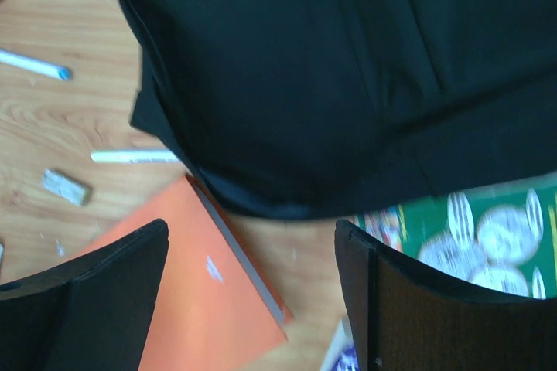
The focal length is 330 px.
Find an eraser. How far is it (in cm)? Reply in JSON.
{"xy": [67, 188], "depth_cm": 35.5}
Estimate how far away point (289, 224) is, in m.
0.326
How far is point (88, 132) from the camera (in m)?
0.360
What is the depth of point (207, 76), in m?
0.283
